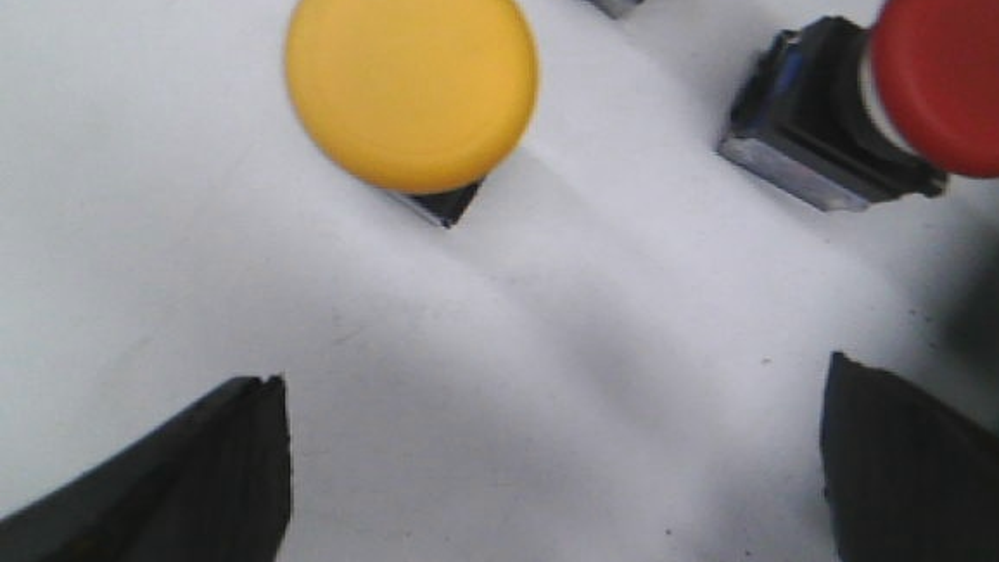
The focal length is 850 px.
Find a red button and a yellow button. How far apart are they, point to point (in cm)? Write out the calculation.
Red button: pixel (977, 47), depth ≈ 14.2 cm
Yellow button: pixel (408, 56), depth ≈ 12.7 cm
Offset in the image plane ≈ 9.2 cm
Depth offset = 14.2 - 12.7 = 1.5 cm
Total distance = √(offset in the image plane² + depth offset²) = √(9.2² + 1.5²) = 9.3 cm
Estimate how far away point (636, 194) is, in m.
0.21
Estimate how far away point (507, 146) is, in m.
0.13
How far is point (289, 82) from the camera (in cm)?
12.7
